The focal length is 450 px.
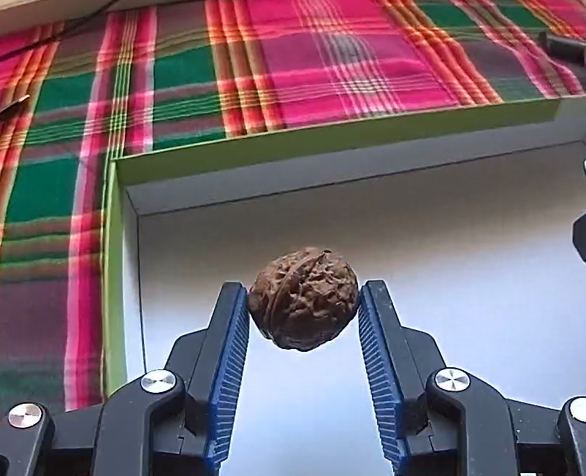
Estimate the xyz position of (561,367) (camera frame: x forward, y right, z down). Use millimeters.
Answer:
(146, 102, 53)

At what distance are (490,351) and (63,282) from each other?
6.61 inches

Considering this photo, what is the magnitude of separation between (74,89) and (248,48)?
10.9 centimetres

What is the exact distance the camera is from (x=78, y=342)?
0.15 m

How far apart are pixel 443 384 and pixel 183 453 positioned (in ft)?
0.16

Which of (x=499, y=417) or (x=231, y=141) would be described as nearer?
(x=499, y=417)

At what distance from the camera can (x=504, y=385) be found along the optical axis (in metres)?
0.14

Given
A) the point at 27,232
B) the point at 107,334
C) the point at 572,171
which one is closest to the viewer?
the point at 107,334

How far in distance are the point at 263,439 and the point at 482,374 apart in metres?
0.08

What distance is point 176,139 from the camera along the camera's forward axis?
210 millimetres

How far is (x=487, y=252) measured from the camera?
0.574ft

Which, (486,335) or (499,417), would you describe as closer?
(499,417)

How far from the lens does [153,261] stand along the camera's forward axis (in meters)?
0.17

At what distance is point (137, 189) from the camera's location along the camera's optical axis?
6.67 inches

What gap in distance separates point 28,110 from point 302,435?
227 mm

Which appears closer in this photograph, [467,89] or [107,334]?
[107,334]

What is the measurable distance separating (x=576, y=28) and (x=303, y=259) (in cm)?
35.0

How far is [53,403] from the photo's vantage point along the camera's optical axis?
0.458 ft

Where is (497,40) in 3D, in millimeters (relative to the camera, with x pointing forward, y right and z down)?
(274, 146, -137)

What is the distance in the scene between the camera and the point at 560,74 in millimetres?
250

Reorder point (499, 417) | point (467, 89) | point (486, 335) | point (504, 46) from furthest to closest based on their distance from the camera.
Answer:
point (504, 46), point (467, 89), point (486, 335), point (499, 417)

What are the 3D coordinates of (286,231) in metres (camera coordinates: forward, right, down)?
(0.180, -0.003, -0.002)

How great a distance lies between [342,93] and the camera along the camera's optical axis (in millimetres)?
230
